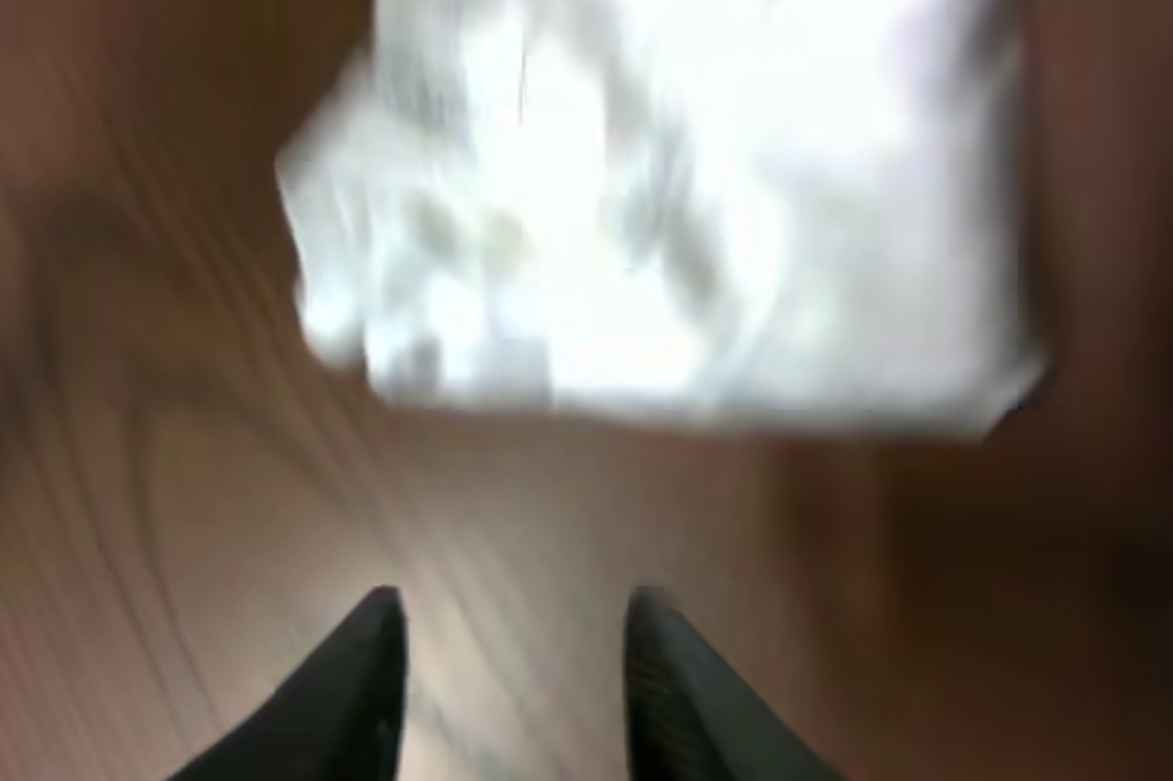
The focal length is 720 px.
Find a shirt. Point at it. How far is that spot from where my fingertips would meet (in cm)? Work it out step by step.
Where the fingertips would meet: pixel (514, 643), depth ≈ 9.5 cm
Shirt: pixel (676, 228), depth ≈ 20.4 cm
Forward = object depth - fingertip depth = 20.4 - 9.5 = 10.9 cm
Right of the fingertips ≈ 4.6 cm
Down from the fingertips ≈ -7.8 cm
Straight-line distance = sqrt(forward^2 + right^2 + down^2) = sqrt(10.9^2 + 4.6^2 + (-7.8)^2) = 14.2 cm
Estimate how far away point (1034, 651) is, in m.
0.163
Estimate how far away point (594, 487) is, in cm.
19.8
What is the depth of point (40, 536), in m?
0.251
